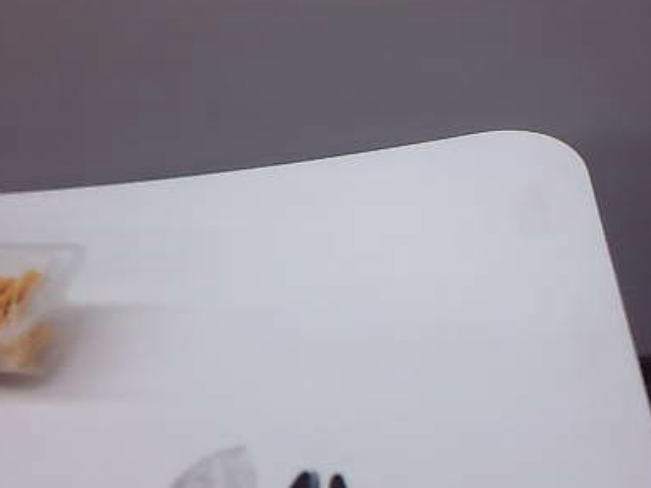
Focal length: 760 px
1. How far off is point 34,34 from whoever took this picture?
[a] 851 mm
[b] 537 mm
a
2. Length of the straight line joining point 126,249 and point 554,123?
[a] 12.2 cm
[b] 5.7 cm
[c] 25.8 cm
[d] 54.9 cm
d
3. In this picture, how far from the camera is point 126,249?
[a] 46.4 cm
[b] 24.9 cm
a
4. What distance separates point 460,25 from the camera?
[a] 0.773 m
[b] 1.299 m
a
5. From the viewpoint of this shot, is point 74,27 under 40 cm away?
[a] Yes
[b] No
b
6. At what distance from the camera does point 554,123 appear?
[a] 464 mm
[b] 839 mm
b
